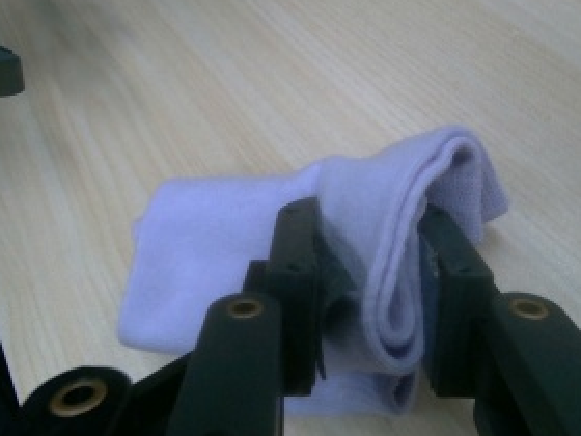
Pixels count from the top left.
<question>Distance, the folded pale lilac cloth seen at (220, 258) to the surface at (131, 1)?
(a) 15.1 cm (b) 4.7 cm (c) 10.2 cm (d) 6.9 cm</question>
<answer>a</answer>
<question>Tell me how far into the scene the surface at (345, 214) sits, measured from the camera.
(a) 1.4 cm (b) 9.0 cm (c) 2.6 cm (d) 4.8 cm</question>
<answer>b</answer>
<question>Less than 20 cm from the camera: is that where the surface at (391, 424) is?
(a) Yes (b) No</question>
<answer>a</answer>
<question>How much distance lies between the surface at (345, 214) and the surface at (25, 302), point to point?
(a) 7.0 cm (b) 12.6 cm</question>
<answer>b</answer>
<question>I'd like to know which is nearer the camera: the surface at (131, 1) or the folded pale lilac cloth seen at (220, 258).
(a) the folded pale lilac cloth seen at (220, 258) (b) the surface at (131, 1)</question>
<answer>a</answer>
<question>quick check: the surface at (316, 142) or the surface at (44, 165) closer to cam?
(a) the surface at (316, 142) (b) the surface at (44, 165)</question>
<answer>a</answer>
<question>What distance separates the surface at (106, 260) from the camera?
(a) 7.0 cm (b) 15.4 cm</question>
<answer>b</answer>
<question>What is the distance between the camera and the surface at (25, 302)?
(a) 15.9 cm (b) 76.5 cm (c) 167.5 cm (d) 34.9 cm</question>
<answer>a</answer>
